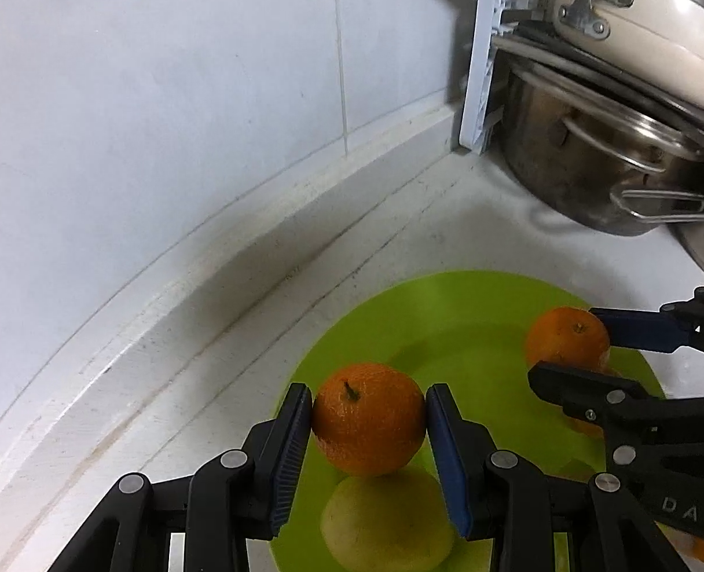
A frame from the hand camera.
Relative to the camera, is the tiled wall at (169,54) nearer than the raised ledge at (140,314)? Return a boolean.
True
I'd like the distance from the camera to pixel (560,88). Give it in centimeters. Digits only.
18.7
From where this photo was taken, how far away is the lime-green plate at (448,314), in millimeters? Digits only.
192
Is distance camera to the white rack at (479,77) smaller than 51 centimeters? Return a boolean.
True
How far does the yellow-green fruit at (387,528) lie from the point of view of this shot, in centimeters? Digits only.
9.9
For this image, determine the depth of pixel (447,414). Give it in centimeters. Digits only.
9.4
